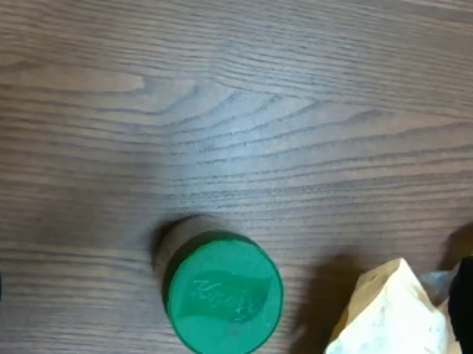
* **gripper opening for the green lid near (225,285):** 6.4 centimeters
